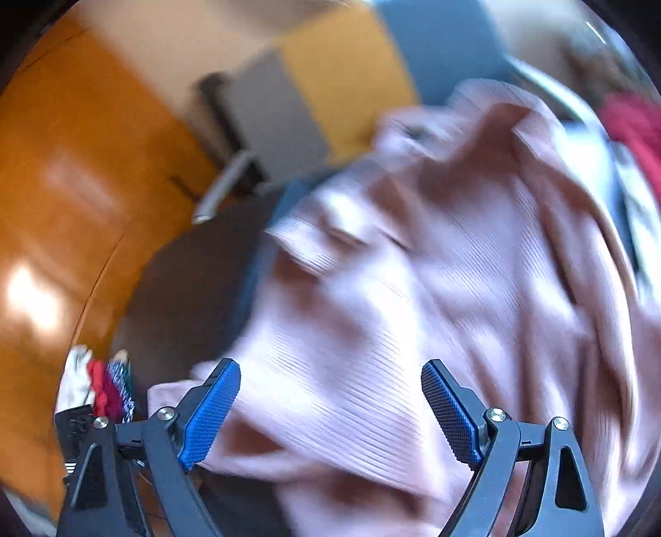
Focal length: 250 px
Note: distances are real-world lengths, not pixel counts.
| est. distance the spot at pixel (163, 192) to the spot at pixel (190, 92) | 61.1 centimeters |
| Euclidean distance the spot at pixel (176, 165) to the spot at pixel (534, 233) | 159.9 centimeters |
| the spot at pixel (191, 168)–the spot at pixel (329, 172) distance | 122.8 centimeters |
| lens-to-spot at pixel (191, 168) distance | 124.9 centimeters |
| nearer to lens (the spot at pixel (190, 92) / the spot at pixel (329, 172)) | the spot at pixel (329, 172) |
